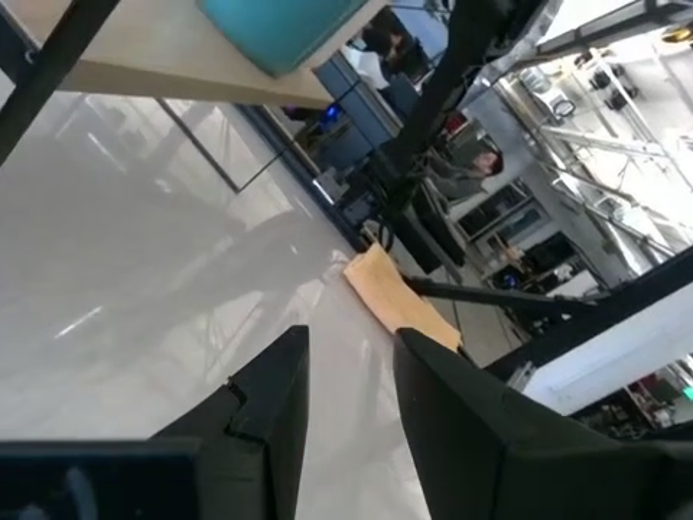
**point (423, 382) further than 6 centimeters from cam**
yes

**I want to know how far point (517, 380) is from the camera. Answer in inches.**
Close to 38.4 inches.

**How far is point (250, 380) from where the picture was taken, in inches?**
3.0 inches or so.

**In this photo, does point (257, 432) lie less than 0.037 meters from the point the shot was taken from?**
no

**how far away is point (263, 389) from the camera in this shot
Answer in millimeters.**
Looks like 72 millimeters.

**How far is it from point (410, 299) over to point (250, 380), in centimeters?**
Somewhere around 79.0 centimeters.

